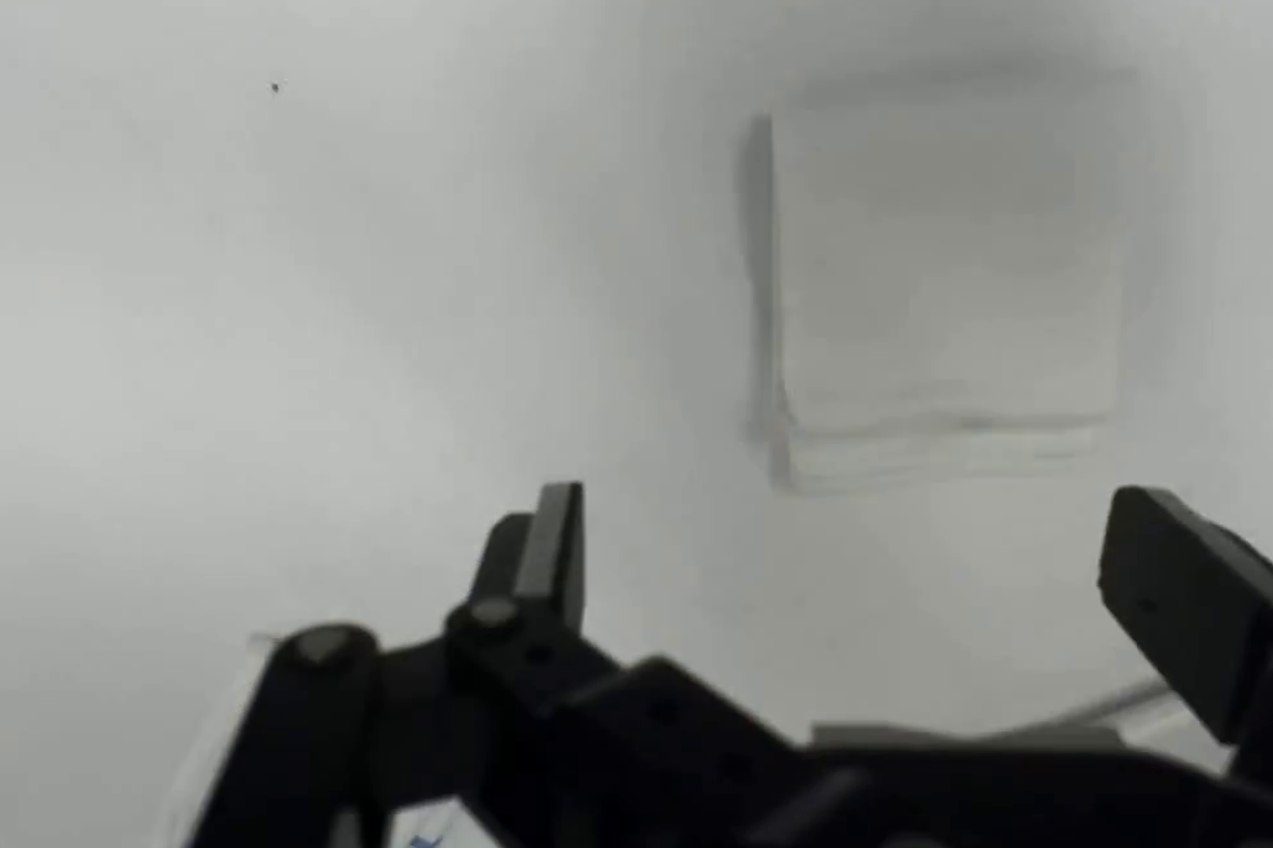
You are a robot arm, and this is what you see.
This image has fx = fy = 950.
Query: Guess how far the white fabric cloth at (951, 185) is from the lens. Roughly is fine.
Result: 41 cm.
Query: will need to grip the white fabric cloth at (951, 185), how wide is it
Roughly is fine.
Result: 15 cm.
